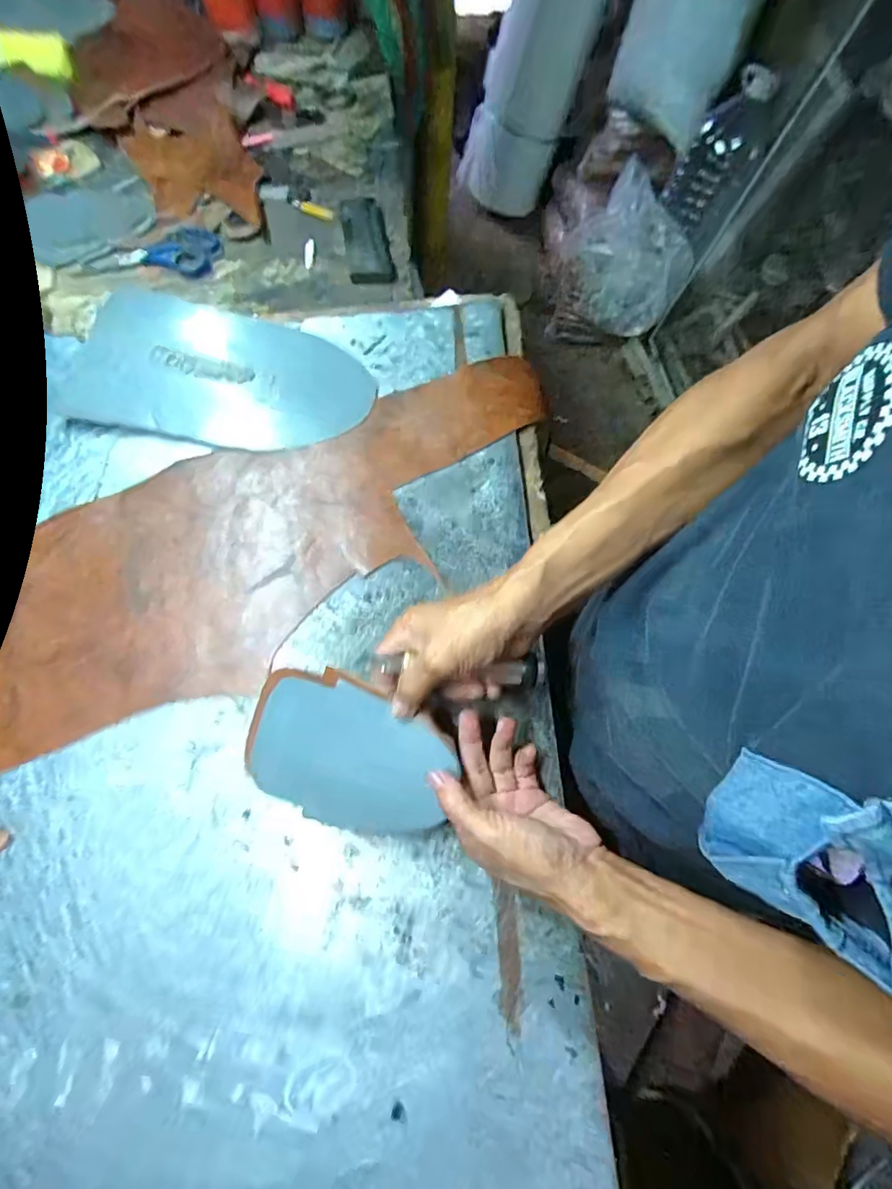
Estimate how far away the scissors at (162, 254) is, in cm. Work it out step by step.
Edge pixels: (86, 263), (212, 272)
Real span parallel to the image plane ~ 15.6 cm
Span in pixels = sqrt((212 - 86)**2 + (272 - 263)**2) = 126 px
Focal length ~ 540 px
Distance from the camera = focal length * real span / span in pixels = 540 * 15.6 / 126 = 66.9 cm
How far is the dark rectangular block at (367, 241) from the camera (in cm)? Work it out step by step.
Edge pixels: (356, 198), (376, 284)
Real span parallel to the image plane ~ 11.0 cm
Span in pixels = sqrt((376 - 356)**2 + (284 - 198)**2) = 88 px
Distance from the camera = focal length * real span / span in pixels = 540 * 11.0 / 88 = 67.5 cm
